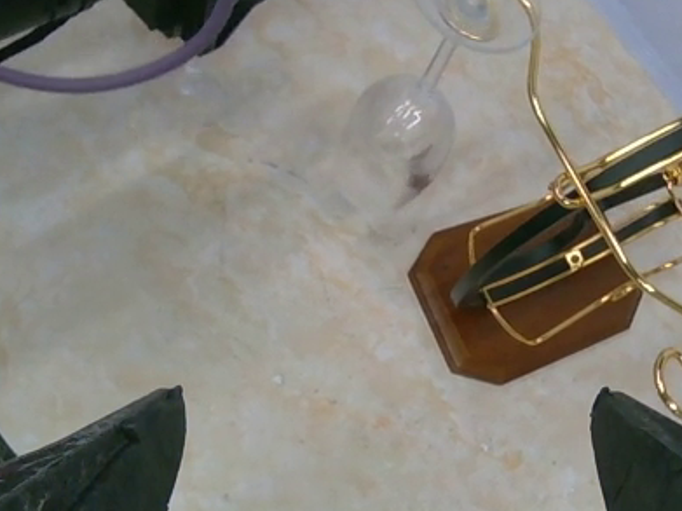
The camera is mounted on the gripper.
what is distance of the spot at pixel (9,248) to the camera
a) 29 in
b) 19 in
Answer: b) 19 in
closer one? the spot at pixel (84,316) / the spot at pixel (238,67)
a) the spot at pixel (238,67)
b) the spot at pixel (84,316)
Answer: b) the spot at pixel (84,316)
Distance of the spot at pixel (267,272) from the lens?
a) 21 in
b) 41 in
Answer: a) 21 in
